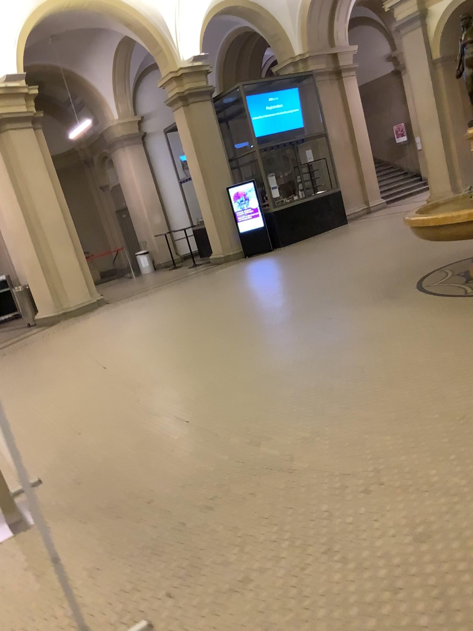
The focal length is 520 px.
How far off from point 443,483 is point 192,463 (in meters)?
1.44

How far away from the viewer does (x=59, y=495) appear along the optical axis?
3193 mm

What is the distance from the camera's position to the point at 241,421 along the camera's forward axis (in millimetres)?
3533

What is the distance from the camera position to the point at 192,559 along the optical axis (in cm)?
227

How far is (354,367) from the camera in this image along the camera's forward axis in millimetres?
3955

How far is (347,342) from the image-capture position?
4.54m

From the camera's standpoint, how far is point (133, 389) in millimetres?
4801

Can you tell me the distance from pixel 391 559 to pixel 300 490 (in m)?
0.66

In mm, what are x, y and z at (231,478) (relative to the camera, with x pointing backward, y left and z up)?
(-2842, 20, -920)

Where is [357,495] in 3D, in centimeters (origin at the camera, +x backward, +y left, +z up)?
(-239, -56, -85)

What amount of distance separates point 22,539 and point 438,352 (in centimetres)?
293

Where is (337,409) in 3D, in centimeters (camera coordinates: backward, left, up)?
(-334, -65, -64)

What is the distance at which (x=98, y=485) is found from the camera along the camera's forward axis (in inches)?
125

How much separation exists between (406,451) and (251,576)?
3.44 feet

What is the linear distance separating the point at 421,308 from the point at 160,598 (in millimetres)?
3669

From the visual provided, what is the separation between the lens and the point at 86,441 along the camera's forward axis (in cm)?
390

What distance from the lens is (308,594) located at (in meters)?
1.90
